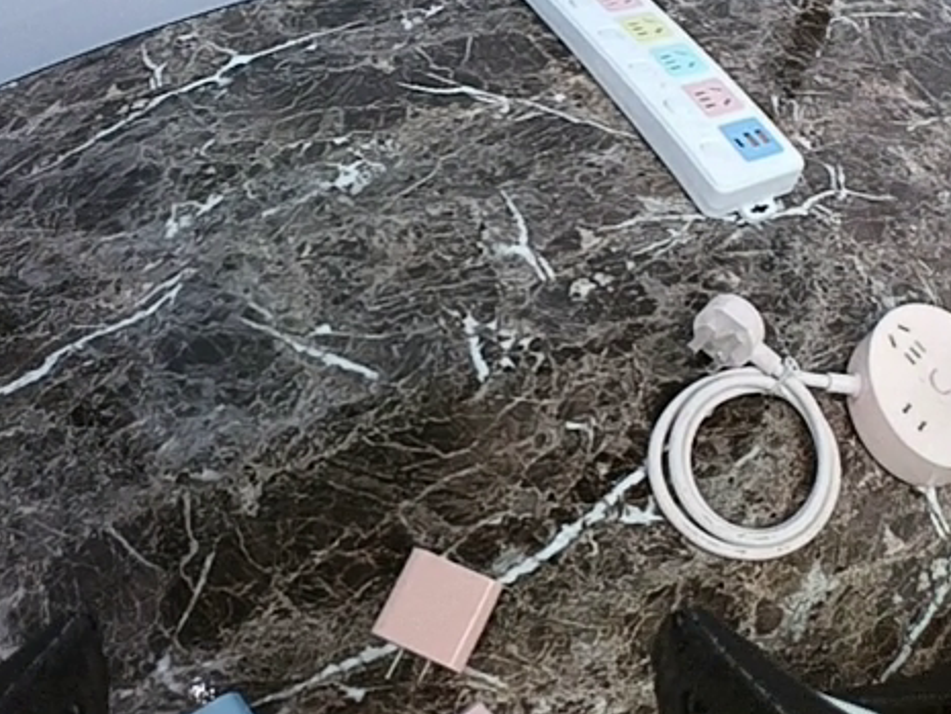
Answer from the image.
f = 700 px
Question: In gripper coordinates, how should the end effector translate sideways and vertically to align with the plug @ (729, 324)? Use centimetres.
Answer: Go 17.4 centimetres right and 6.2 centimetres down.

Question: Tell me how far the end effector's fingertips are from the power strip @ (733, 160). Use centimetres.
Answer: That's about 38.6 centimetres.

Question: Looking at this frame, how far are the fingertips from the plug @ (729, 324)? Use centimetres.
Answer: The plug @ (729, 324) is 29.1 centimetres away.

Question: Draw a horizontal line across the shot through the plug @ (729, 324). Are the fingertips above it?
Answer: No.

